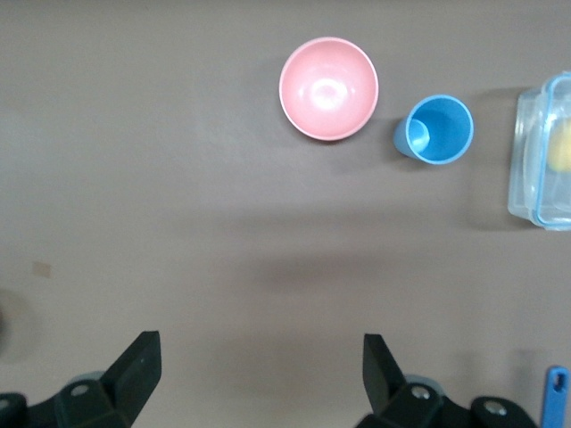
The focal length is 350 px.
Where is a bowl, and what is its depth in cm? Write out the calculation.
Position in the image: (327, 79)
Endpoints: (328, 37), (328, 140)
Size in pixels = 140 - 37 = 103 px
Real size ≈ 13.7 cm
Distance = focal length * real size / size in pixels = 350 * 13.7 / 103 = 46.6 cm
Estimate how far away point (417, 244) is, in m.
0.552
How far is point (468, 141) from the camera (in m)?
0.423
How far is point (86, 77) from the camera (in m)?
0.526
